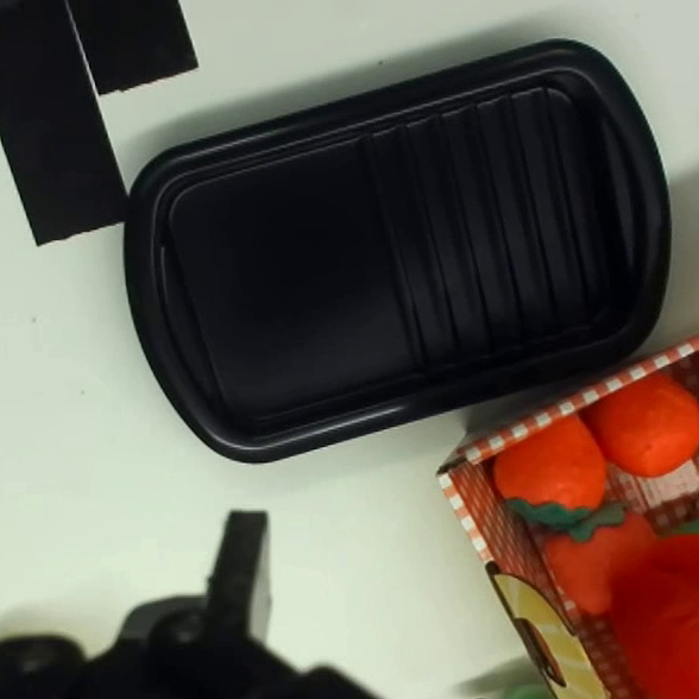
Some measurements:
### Tell me the width of the black tray at column 400, row 245 in the real world. [cm]
15.5

### What's the span of the black tray at column 400, row 245 along its longest direction (cm)?
26.0

### How far from the camera would you say the black tray at column 400, row 245 is (cm)?
43.9

